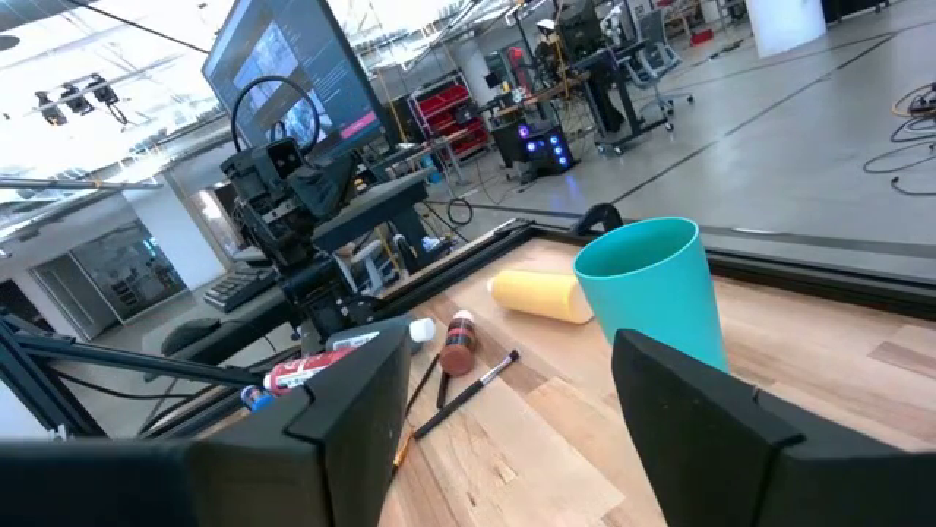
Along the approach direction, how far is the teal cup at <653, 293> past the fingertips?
5.7 in.
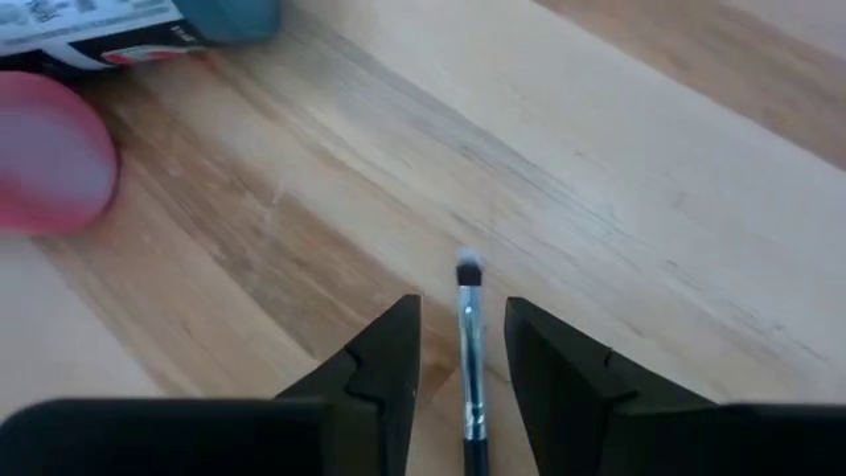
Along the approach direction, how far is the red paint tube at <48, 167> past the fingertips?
1.3 in.
